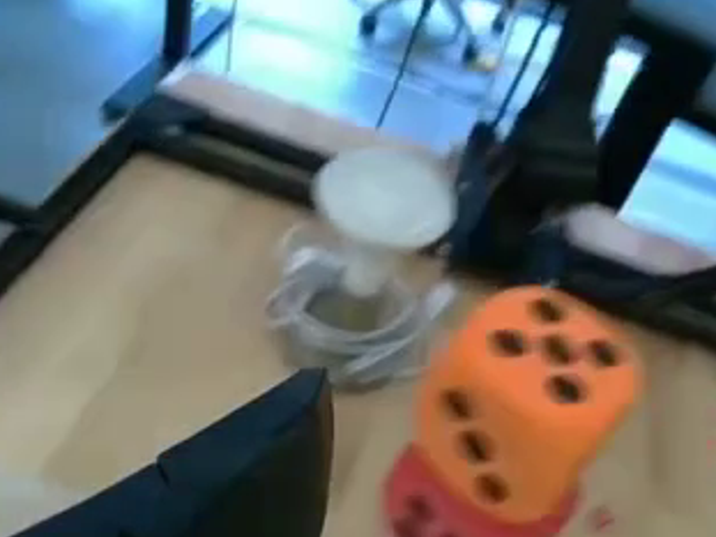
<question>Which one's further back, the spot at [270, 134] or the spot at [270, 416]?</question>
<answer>the spot at [270, 134]</answer>
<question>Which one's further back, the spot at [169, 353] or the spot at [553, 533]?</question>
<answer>the spot at [169, 353]</answer>
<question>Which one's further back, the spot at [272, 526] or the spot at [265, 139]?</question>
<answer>the spot at [265, 139]</answer>
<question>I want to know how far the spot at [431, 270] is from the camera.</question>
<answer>28.1 inches</answer>
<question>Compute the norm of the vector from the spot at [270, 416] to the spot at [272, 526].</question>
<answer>0.5 inches</answer>
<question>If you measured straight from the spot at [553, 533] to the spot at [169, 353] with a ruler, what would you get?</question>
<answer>13.2 inches</answer>
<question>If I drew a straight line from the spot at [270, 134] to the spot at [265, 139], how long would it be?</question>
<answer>0.5 inches</answer>
